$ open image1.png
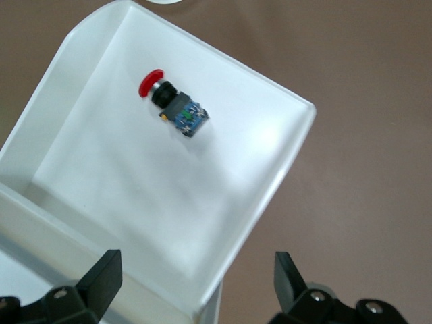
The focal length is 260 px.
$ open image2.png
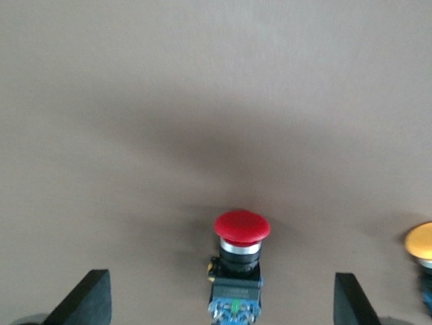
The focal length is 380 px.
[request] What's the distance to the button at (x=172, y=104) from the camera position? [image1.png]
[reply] Roughly 28.7 cm.
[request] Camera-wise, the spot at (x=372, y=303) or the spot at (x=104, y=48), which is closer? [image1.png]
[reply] The spot at (x=372, y=303), I think.
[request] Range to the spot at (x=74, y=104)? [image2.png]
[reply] Depth: 27.3 cm.
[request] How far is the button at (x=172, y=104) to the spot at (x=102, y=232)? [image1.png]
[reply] I'd say 18.3 cm.
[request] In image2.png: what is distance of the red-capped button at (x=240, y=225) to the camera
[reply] Roughly 26.6 cm from the viewpoint.
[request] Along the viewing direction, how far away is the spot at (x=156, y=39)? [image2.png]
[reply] About 25.8 cm from the camera.
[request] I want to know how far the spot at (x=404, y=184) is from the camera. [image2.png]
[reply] Roughly 26.8 cm.
